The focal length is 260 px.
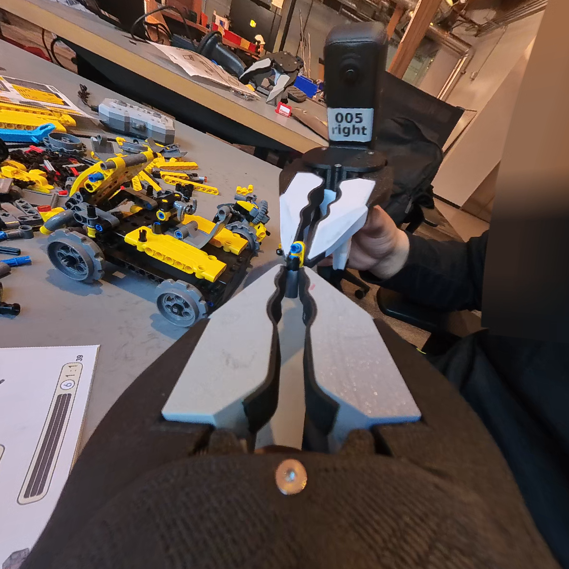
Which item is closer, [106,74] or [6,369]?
[6,369]

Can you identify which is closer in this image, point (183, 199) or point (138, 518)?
point (138, 518)

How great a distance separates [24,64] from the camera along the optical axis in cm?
51.6

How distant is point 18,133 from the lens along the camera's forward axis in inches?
12.20

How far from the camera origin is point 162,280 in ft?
0.671

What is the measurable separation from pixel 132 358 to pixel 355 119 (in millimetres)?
256

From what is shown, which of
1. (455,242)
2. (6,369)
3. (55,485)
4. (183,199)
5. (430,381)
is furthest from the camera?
(455,242)

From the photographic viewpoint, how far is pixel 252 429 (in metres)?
0.073

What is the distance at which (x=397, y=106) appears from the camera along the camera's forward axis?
1.179m

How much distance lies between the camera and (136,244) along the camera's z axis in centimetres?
20.1

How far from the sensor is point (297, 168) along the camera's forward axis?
0.231 meters

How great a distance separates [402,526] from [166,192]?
0.986 feet

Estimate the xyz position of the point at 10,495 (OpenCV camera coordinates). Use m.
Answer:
(-0.111, 0.086, 0.108)

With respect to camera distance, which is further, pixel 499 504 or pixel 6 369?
pixel 6 369

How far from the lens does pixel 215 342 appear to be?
85mm

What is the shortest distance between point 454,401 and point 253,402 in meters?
0.052

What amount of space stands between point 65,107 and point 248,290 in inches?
20.95

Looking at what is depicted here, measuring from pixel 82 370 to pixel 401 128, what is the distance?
1.191 meters

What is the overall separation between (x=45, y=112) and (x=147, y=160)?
0.889 feet

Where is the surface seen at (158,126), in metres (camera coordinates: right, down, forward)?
(-0.198, -0.249, 0.435)

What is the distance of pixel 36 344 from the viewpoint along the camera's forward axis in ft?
0.522

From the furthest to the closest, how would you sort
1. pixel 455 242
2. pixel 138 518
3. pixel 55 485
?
pixel 455 242 → pixel 55 485 → pixel 138 518

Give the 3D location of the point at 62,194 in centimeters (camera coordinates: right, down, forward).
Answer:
(-21.4, -8.7, 26.6)
